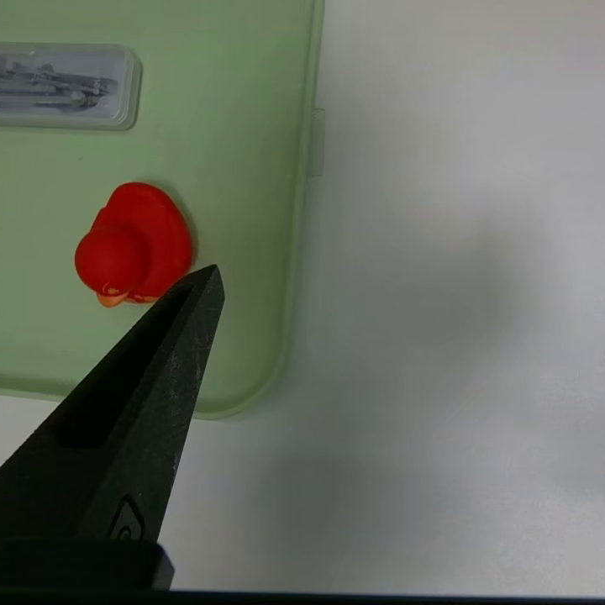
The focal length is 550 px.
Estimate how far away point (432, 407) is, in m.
0.228
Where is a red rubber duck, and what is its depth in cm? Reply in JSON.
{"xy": [134, 244], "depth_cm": 21.4}
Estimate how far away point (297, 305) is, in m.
0.238
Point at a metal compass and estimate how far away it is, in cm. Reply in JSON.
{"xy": [4, 85], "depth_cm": 25.1}
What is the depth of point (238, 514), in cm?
23.6
